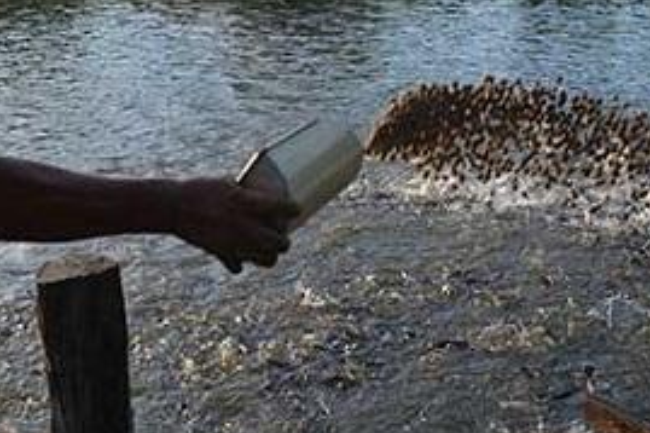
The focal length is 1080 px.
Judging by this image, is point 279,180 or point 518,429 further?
point 518,429

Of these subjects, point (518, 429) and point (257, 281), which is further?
point (257, 281)

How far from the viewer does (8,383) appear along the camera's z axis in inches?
276

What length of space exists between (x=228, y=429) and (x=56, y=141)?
7.67 m

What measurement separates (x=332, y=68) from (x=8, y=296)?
10455 millimetres

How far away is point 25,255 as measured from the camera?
9.34 meters

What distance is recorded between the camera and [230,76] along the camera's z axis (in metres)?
17.2

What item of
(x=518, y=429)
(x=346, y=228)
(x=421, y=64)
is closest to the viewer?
(x=518, y=429)

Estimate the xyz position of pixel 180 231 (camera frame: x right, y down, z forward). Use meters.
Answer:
(-0.28, 0.03, 2.12)

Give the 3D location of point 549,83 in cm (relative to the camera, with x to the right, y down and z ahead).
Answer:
(357, -211, 1710)

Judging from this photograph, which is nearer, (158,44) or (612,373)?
(612,373)

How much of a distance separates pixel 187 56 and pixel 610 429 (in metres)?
15.4

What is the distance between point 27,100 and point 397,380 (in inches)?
393

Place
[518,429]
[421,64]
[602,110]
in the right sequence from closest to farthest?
[518,429], [602,110], [421,64]

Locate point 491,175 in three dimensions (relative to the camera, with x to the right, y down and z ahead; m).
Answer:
(1.77, -0.44, 11.50)

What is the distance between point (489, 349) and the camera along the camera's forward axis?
743 cm

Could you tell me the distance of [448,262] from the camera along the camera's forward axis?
9112 mm

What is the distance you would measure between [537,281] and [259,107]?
7198 millimetres

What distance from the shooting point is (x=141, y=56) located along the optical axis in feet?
62.3

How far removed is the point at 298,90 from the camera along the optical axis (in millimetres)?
16260

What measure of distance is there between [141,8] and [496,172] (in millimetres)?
16001

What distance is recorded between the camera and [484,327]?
7785mm

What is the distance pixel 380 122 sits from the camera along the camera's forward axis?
525 inches
